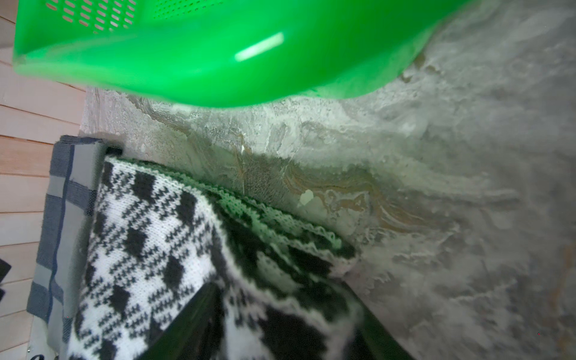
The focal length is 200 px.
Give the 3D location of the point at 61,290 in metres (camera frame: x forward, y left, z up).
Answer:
(0.292, 0.315, -0.152)

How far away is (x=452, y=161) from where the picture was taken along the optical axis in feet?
0.29

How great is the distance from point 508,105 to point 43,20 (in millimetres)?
349

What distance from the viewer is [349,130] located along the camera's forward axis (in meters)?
0.12

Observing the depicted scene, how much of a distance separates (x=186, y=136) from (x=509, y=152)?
0.727 ft

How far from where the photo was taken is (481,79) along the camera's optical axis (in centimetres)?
8.7

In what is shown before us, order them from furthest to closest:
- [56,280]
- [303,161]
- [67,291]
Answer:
[56,280], [67,291], [303,161]

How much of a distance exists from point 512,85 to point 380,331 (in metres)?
0.10

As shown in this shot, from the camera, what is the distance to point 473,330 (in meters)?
0.08

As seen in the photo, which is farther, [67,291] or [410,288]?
[67,291]

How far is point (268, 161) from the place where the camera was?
0.14 meters

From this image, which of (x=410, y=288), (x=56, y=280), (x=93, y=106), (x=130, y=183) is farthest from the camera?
(x=93, y=106)

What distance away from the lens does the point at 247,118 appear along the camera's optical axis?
159 millimetres

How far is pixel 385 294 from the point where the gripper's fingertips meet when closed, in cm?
5.3

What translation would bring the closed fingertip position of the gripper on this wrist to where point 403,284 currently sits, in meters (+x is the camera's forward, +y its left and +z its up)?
(0.001, -0.059, 0.003)

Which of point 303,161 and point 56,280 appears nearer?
point 303,161

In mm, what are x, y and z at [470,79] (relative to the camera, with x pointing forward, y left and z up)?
(89, -85, 41)

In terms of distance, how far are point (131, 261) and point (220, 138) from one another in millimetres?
108

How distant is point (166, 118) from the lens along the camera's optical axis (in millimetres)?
225

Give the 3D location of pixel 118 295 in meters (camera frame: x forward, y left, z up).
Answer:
(0.151, 0.119, -0.082)

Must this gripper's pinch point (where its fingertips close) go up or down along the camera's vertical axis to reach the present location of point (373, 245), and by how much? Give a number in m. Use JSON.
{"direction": "up", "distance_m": 0.018}

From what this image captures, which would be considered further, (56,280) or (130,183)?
(56,280)

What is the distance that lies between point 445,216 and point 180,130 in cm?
21.9

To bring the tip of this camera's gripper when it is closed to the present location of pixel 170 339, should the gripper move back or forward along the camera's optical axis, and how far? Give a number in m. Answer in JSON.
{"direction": "back", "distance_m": 0.034}

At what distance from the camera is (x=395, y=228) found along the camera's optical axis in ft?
0.33

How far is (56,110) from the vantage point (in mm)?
390

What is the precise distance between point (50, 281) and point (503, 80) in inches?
21.45
